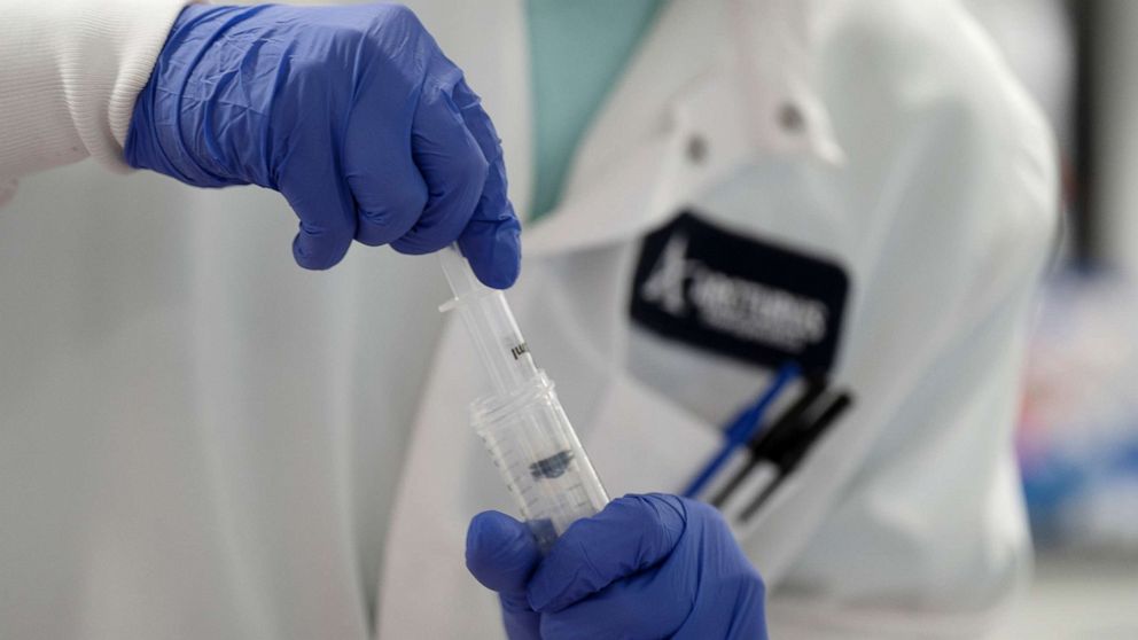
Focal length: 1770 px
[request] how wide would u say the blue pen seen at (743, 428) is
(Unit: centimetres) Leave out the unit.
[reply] 1
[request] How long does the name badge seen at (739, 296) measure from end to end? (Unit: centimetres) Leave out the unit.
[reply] 9
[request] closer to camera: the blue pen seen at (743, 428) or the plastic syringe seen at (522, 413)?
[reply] plastic syringe
